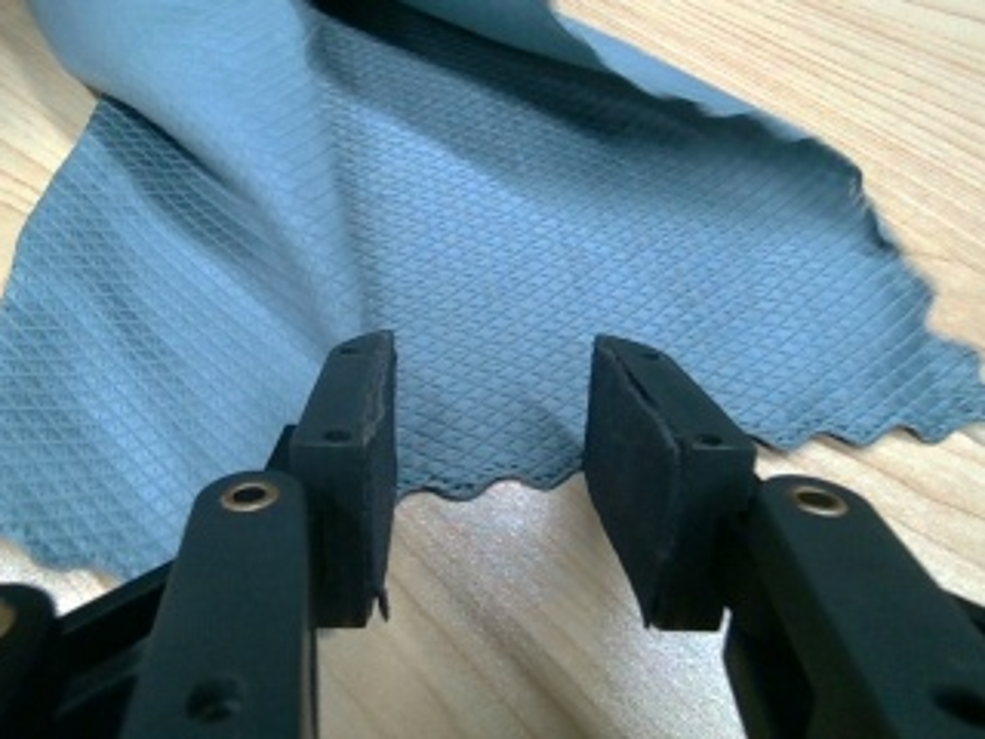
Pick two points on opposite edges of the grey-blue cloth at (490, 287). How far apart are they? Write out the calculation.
True span ≈ 17.6 cm
Edge pixels: (10, 287), (924, 287)
Span in the image = 924 − 10 = 914 px
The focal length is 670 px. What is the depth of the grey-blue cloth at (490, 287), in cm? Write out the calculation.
Depth = focal length × true span / span in the image = 670 × 17.6 / 914 = 12.9 cm
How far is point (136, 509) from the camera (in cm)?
10.3
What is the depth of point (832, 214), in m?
0.137
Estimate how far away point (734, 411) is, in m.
0.114
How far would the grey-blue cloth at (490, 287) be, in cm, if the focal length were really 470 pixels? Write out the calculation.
Depth = focal length × true span / span in the image = 470 × 17.6 / 914 = 9.1 cm
